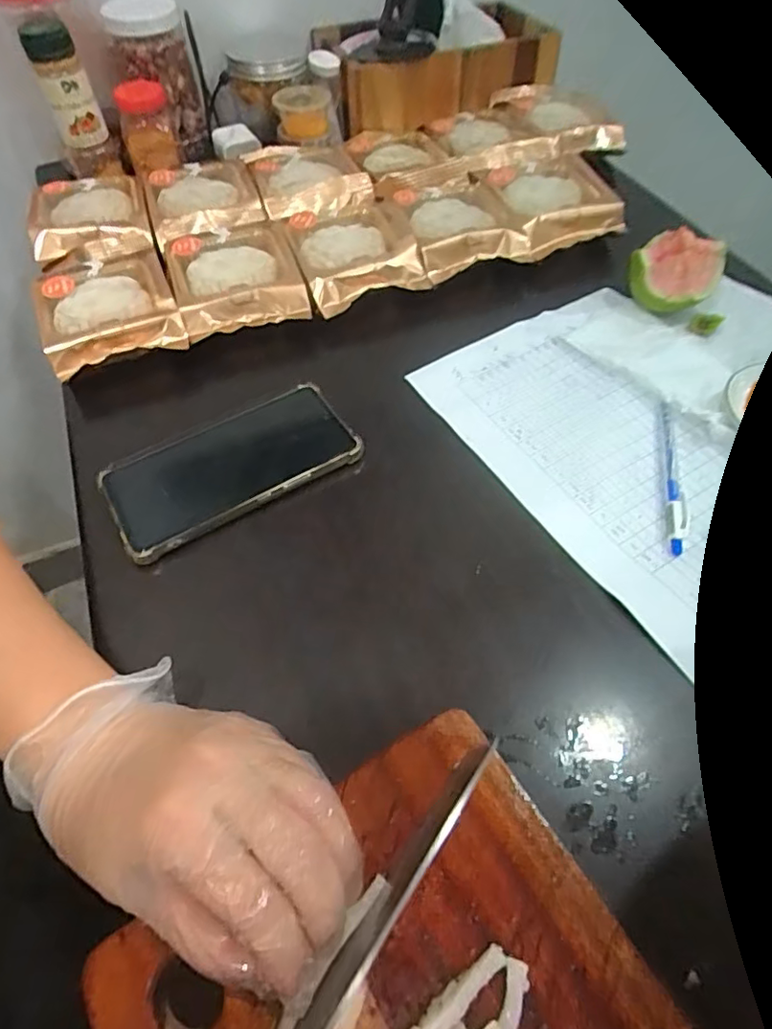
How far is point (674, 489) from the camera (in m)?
0.365
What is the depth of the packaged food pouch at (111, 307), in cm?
44.6
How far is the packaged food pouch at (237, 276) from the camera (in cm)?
46.8
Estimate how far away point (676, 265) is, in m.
0.424
